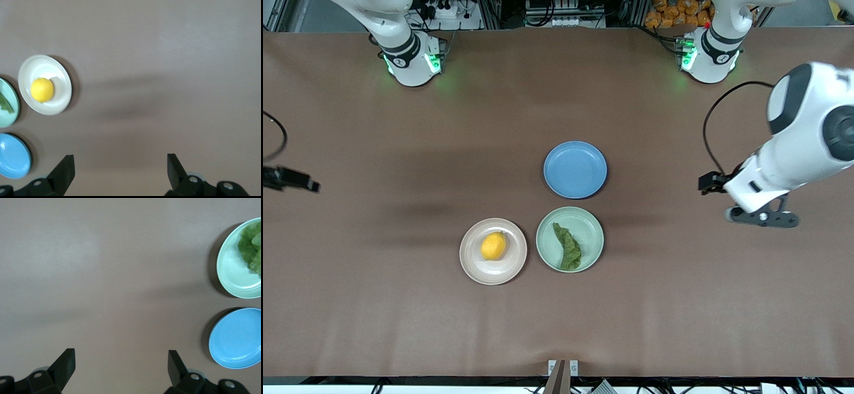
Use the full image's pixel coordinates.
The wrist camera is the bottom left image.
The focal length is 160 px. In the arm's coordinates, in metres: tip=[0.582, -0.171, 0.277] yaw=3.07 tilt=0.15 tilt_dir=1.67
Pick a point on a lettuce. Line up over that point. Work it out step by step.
Lettuce: pixel (251, 245)
Spot straight below the gripper: (125, 296)
Error right in the picture ~ 0.321 m
Error up in the picture ~ 0.129 m
Picture right, in the arm's axes = (cos(yaw), sin(yaw)) = (cos(3.07), sin(3.07)) = (-0.997, 0.072)
Picture up, in the arm's axes = (-sin(yaw), cos(yaw)) = (-0.072, -0.997)
Move = error right * picture right + error up * picture up = 0.321 * (-0.997, 0.072) + 0.129 * (-0.072, -0.997) = (-0.329, -0.106) m
Target = tip + move = (0.582, -0.171) + (-0.329, -0.106) = (0.253, -0.277) m
Length of the move = sqrt((-0.329)**2 + (-0.106)**2) = 0.346 m
Lined up already (within 0.02 m)? 0.346 >= 0.02, so no
